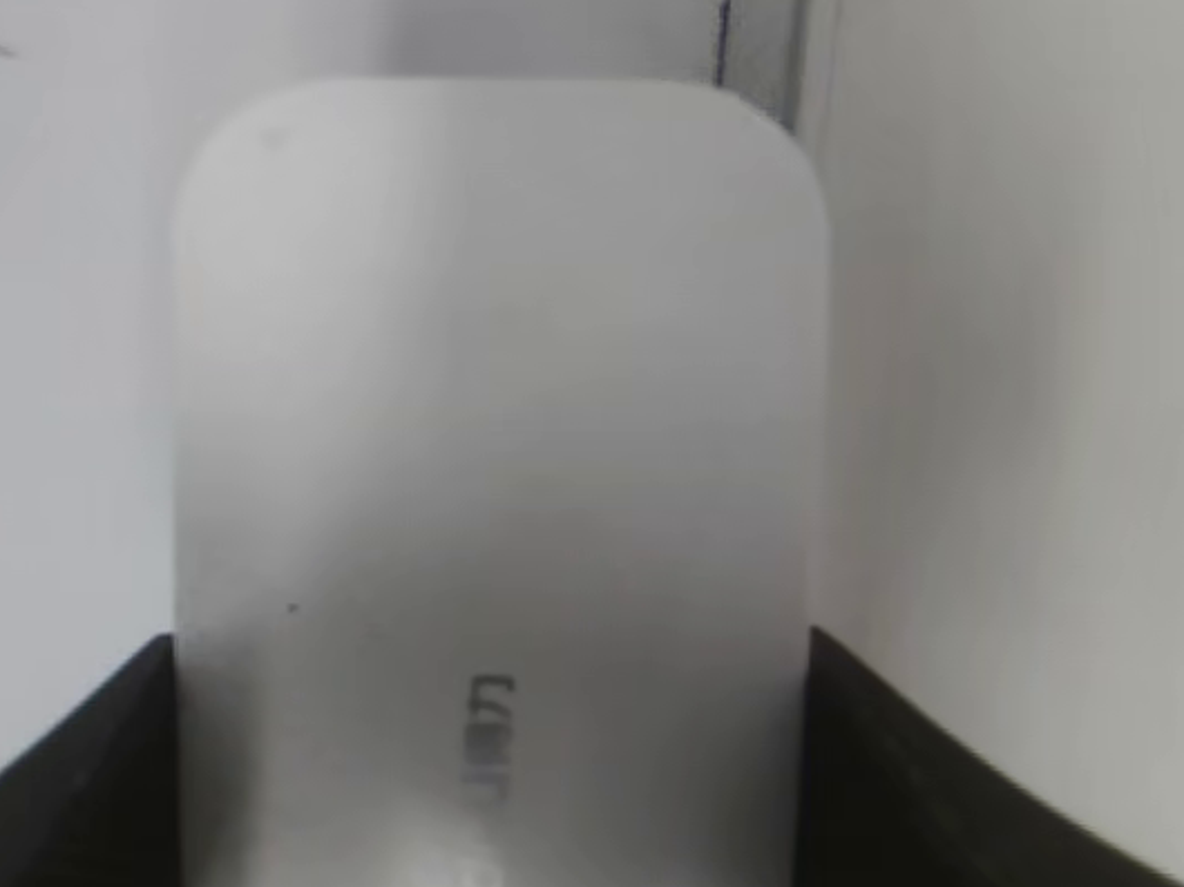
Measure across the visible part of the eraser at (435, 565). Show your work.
Physical size: about 6.0 cm
Endpoints: (180, 561), (806, 572)
Size in pixels = sqrt((806 - 180)^2 + (572 - 561)^2) = 626 px
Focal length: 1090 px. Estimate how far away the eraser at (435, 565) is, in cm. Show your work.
Depth = focal length * physical size / size in pixels = 1090 * 6.0 / 626 = 10.4 cm
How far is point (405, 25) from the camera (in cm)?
19.1
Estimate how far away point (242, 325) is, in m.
0.102
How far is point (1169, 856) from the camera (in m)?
0.209
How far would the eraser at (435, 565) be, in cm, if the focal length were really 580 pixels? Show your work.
Depth = focal length * physical size / size in pixels = 580 * 6.0 / 626 = 5.6 cm
